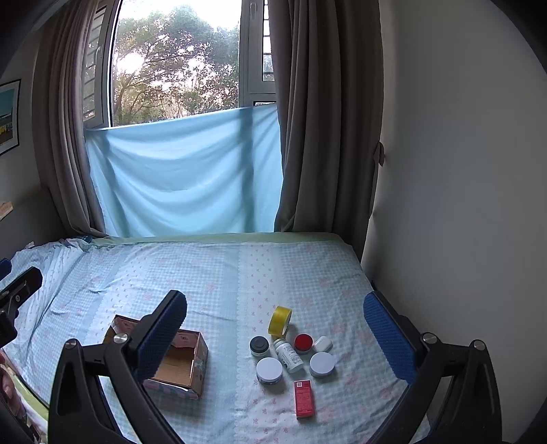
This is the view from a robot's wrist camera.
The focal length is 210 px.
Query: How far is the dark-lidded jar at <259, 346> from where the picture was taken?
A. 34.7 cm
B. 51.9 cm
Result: B
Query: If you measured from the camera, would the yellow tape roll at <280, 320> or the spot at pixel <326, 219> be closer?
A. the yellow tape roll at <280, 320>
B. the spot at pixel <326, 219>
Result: A
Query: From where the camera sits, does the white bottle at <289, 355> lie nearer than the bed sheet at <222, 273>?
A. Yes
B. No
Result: A
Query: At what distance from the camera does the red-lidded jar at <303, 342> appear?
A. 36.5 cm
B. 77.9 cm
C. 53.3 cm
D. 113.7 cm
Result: C
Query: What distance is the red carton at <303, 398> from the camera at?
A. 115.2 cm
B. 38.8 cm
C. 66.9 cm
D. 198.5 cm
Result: B
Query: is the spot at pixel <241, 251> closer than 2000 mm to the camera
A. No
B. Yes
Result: B
